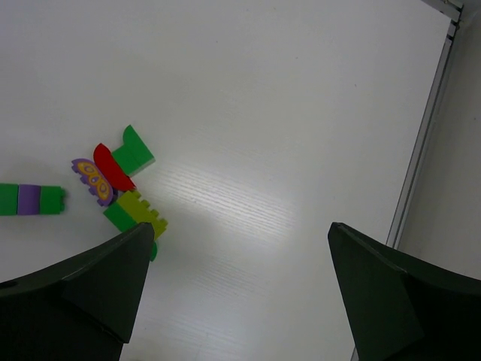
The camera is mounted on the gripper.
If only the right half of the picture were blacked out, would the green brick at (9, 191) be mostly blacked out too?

no

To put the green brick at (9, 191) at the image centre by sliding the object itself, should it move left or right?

right

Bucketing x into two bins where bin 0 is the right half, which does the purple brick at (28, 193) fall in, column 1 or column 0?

column 1

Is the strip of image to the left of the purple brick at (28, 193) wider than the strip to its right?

no

